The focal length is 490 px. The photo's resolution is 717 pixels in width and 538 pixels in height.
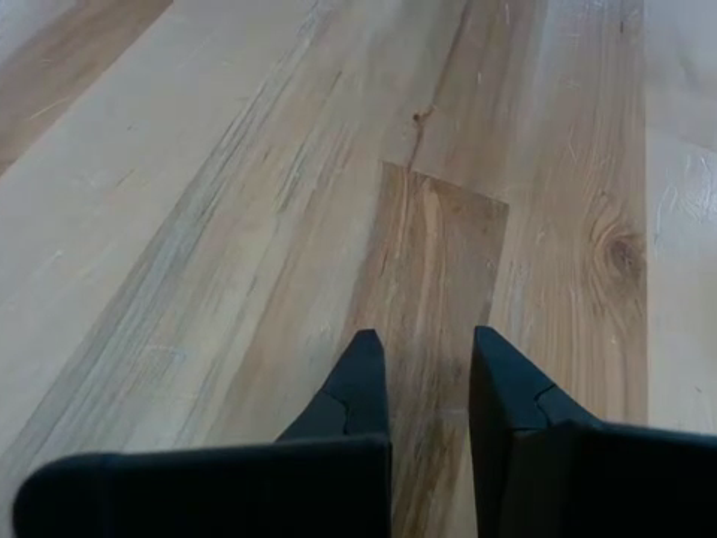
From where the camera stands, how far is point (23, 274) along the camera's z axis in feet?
0.38

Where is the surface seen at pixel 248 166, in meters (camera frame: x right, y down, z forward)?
(-0.032, -0.030, 0.141)

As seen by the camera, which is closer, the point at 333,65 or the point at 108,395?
the point at 108,395

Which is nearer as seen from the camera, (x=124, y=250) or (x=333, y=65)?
(x=124, y=250)

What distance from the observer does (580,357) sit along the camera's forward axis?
12.4 cm

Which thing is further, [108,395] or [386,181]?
[386,181]

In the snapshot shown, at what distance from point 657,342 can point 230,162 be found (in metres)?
0.13

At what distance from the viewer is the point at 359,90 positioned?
0.537 feet

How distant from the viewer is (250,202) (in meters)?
0.14

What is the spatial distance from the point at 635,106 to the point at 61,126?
0.640ft

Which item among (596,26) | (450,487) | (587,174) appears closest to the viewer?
(450,487)

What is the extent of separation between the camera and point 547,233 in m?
0.14

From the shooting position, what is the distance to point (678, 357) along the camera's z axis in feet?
0.42

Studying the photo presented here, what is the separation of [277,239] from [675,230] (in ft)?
0.41

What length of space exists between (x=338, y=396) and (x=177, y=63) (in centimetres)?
13.2

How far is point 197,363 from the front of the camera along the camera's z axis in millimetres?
110

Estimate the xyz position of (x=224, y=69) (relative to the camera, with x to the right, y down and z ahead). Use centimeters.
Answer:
(-4.4, -6.6, 16.0)

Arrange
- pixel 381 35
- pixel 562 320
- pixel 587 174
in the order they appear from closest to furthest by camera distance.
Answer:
pixel 562 320
pixel 587 174
pixel 381 35

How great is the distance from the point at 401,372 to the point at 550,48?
15.2 cm

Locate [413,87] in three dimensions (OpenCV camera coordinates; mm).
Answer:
(19, -63, 168)

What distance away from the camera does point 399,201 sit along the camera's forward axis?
0.14 metres

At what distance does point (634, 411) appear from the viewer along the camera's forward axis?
0.388ft

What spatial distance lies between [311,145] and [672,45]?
172 millimetres
